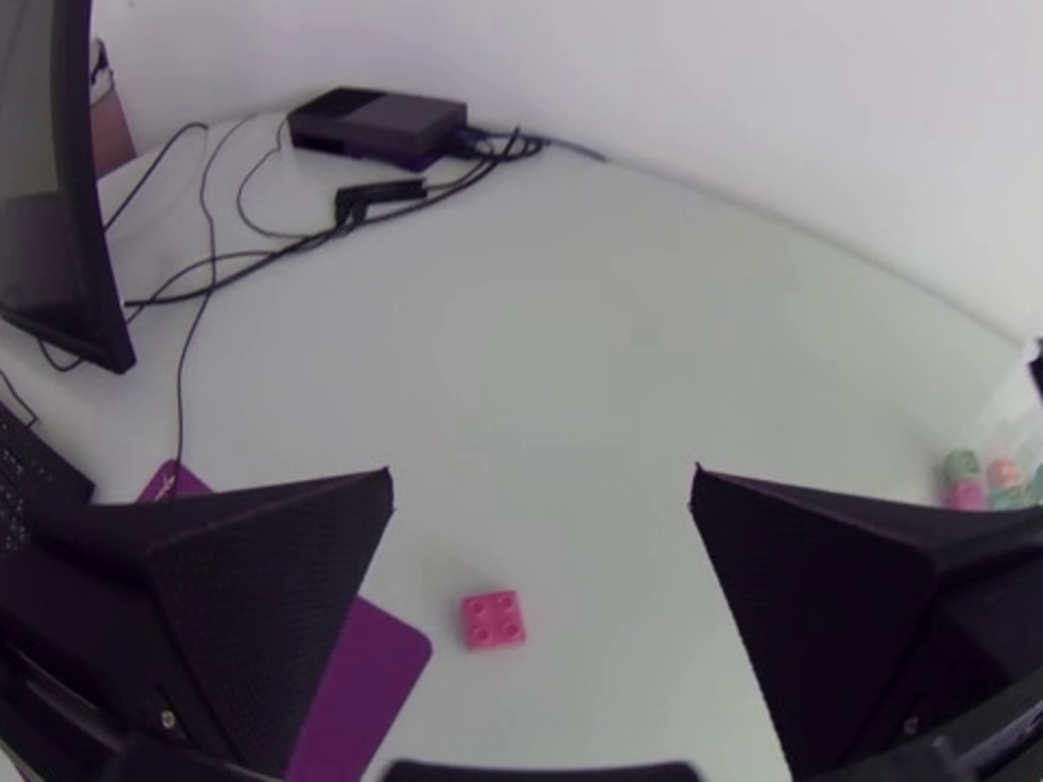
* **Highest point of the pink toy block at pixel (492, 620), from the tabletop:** 0.022 m
